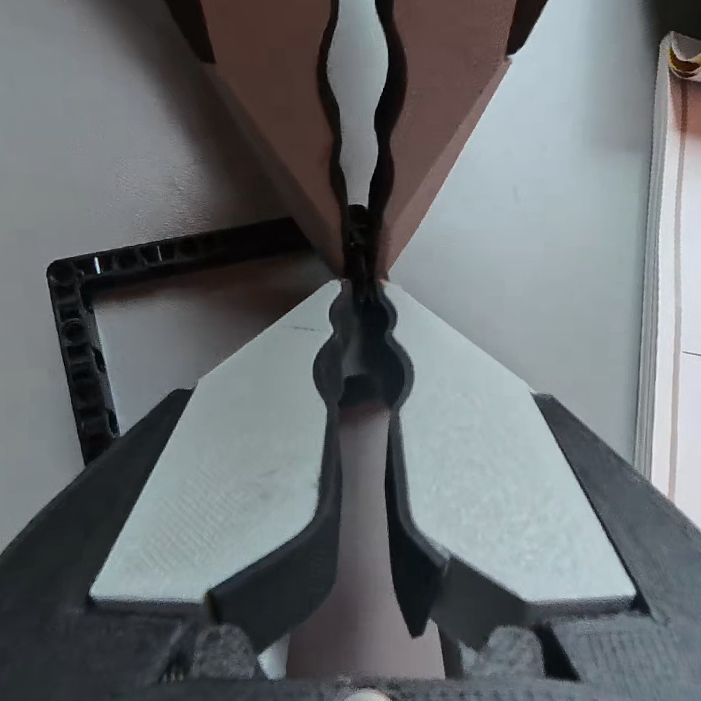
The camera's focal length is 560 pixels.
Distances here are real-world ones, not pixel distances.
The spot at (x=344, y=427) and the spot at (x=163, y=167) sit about 92 millimetres from each other.
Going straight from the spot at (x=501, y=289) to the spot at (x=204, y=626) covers 136 millimetres.
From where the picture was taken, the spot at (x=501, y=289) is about 173 millimetres away.
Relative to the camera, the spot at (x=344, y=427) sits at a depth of 158 millimetres.
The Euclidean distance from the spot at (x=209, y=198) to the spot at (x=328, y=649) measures 128 millimetres.
